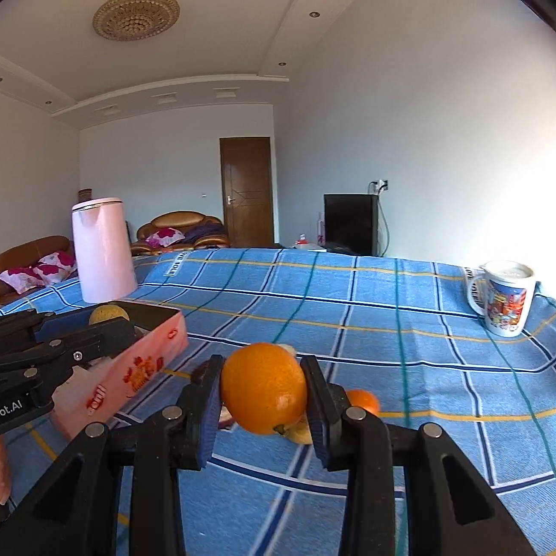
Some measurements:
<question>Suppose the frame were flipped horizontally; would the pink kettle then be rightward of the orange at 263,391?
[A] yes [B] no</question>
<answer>A</answer>
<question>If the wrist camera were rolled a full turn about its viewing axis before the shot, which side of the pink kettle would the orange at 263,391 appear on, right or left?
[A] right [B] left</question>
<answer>A</answer>
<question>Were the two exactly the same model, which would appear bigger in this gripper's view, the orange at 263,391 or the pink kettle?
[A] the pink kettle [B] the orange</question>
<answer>B</answer>
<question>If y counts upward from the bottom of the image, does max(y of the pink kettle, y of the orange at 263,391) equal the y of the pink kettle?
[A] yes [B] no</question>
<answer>A</answer>
